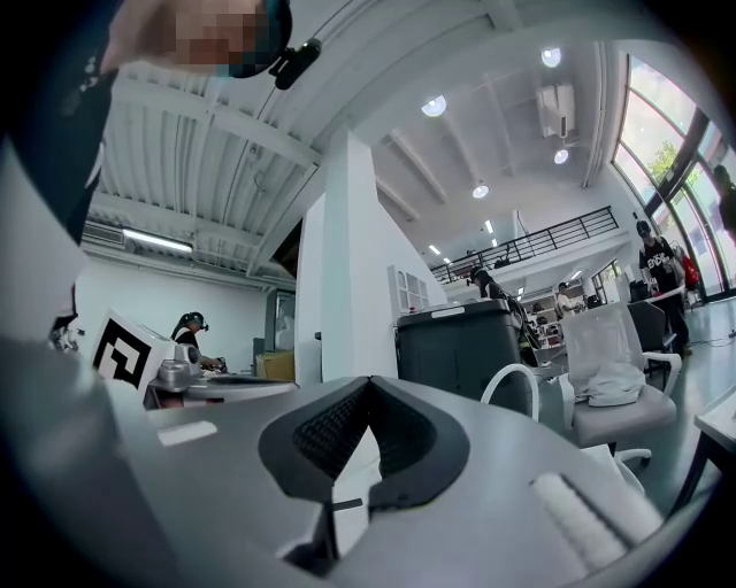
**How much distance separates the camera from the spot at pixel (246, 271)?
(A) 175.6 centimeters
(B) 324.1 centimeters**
B

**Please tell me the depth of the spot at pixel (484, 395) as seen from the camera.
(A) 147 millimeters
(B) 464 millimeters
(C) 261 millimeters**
C

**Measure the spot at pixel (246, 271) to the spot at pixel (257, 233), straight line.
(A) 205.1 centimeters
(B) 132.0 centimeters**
B

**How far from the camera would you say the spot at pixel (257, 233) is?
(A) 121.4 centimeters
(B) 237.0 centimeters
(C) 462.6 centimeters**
B

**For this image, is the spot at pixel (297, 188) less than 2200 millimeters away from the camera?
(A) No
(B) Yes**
B

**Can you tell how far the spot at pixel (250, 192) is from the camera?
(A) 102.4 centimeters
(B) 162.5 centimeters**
B

